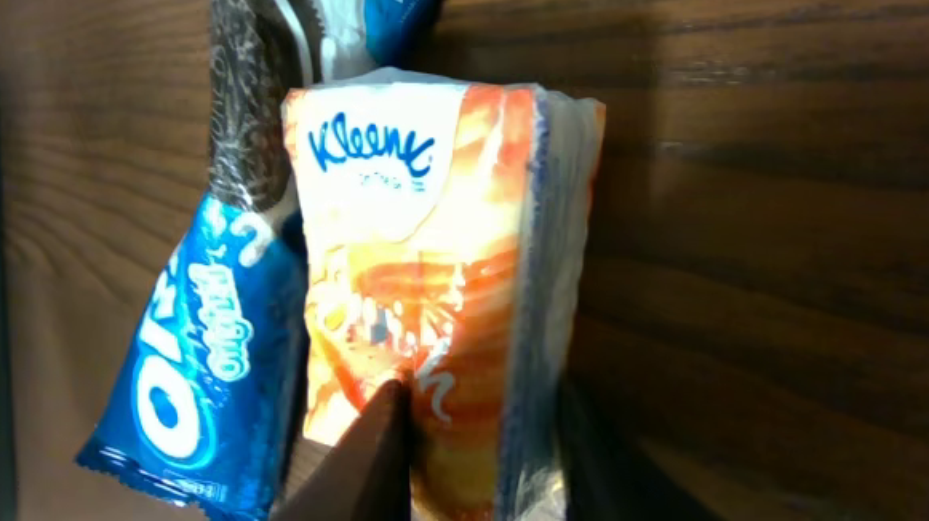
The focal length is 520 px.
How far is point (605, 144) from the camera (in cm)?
9.0
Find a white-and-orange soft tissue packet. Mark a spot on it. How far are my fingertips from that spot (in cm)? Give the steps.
Where the fingertips would meet: at (472, 421), depth ≈ 9.5 cm
White-and-orange soft tissue packet: at (443, 163), depth ≈ 7.3 cm
Ahead = object depth − fingertip depth = 7.3 − 9.5 = -2.2 cm
Right of the fingertips ≈ -0.4 cm
Down from the fingertips ≈ -4.4 cm
Total distance = √(ahead² + right² + down²) = √((-2.2)² + (-0.4)² + (-4.4)²) = 4.9 cm
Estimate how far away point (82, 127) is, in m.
0.227
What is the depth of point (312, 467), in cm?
14.3
